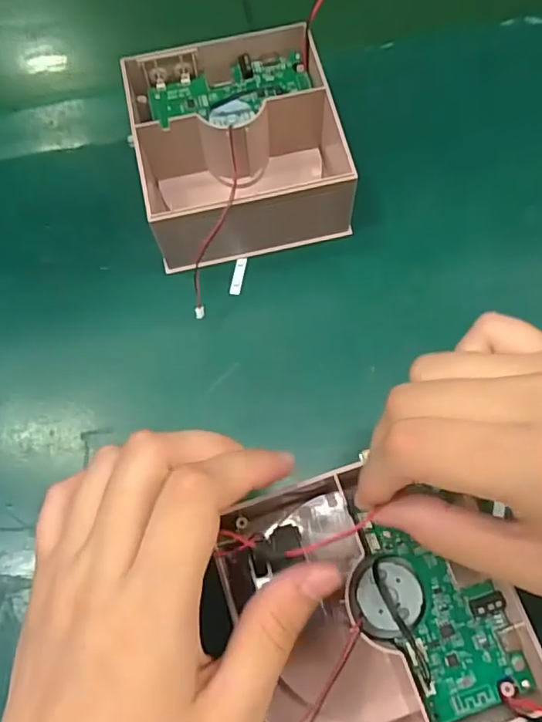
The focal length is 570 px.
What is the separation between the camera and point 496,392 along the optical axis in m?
0.163

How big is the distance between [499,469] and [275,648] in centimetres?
8.4

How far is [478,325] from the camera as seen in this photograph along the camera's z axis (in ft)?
0.646

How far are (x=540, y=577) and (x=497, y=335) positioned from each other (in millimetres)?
77

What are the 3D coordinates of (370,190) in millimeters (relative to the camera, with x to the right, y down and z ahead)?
(55, -94, 316)

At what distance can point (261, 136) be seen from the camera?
0.296 meters

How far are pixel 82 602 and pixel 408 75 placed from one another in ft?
1.074

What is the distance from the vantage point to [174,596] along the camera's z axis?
15.2cm

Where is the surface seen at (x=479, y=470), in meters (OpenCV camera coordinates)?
(0.056, 0.030, 0.154)

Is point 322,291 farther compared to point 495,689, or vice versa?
point 322,291

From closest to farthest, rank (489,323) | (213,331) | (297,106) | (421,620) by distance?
(489,323) → (421,620) → (213,331) → (297,106)

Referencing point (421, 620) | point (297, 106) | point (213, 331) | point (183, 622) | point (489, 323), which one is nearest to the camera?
point (183, 622)

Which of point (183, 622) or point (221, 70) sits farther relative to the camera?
point (221, 70)

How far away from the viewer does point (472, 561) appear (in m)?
0.176

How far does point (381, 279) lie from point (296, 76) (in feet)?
0.389

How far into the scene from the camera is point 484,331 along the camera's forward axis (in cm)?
19.6

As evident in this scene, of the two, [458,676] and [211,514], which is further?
[458,676]

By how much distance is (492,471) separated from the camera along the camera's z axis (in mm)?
153

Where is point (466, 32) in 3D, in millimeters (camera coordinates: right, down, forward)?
(121, -204, 354)

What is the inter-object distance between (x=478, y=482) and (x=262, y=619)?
7.6 centimetres

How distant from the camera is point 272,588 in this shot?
174mm

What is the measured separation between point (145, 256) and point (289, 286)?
3.12 inches

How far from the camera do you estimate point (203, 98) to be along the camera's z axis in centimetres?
30.2
